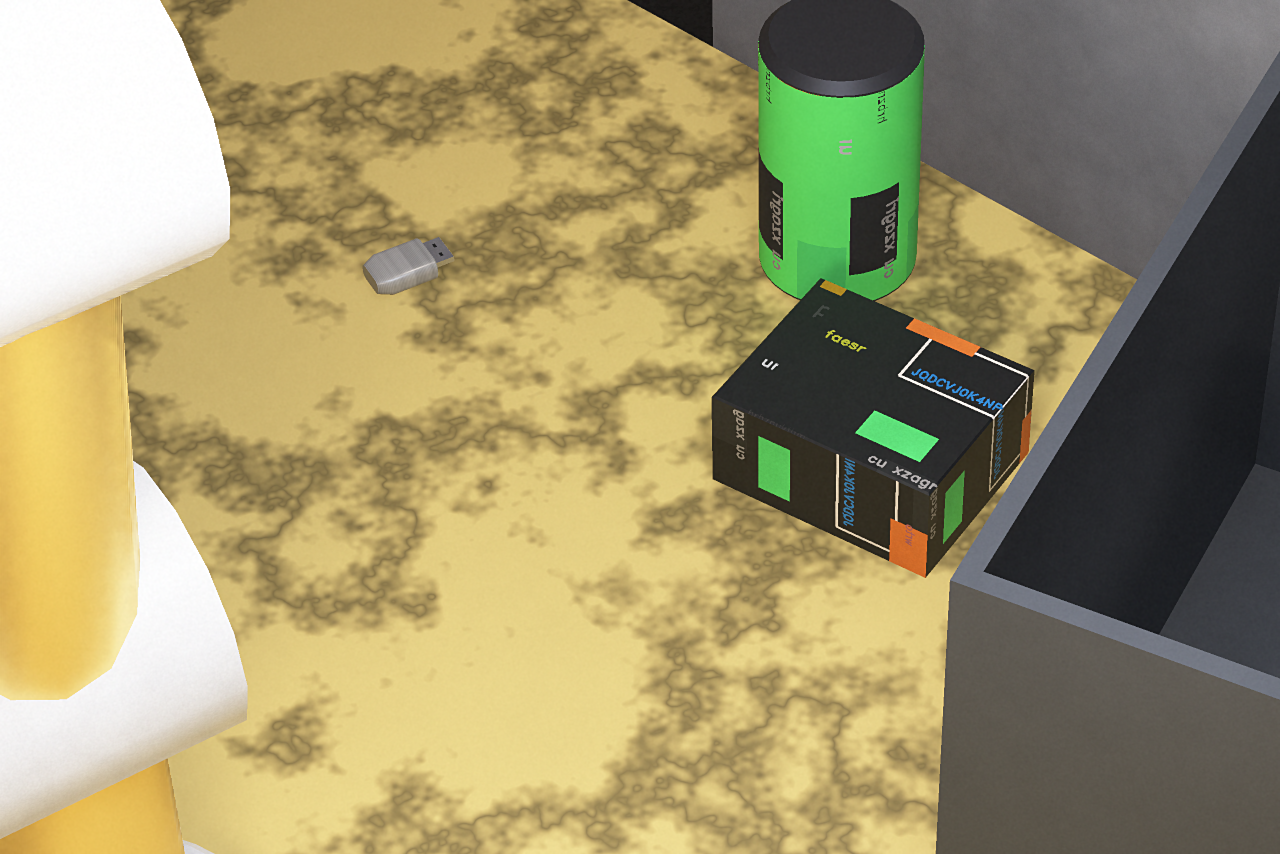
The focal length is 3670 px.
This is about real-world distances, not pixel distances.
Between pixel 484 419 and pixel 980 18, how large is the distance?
0.674 m

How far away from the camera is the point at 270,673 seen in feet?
4.558

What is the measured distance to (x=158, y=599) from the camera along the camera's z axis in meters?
1.106

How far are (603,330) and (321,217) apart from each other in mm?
141

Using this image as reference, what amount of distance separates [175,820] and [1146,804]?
314 millimetres

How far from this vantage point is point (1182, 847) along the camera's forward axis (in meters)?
1.150

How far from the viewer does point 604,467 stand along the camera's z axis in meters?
1.461

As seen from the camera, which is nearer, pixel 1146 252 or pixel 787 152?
pixel 787 152

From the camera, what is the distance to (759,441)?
1.421 meters

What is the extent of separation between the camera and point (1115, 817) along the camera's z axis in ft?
3.792

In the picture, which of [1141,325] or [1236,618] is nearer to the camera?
[1141,325]

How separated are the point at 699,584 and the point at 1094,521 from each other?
22.7 centimetres

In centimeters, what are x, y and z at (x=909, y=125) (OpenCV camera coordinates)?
(10.7, -12.0, 146.4)

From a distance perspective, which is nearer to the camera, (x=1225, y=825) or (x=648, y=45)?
(x=1225, y=825)

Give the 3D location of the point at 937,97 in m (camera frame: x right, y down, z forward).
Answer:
(0.172, -0.191, 2.129)

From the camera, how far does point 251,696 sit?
1.382 metres

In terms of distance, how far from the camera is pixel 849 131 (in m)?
1.448
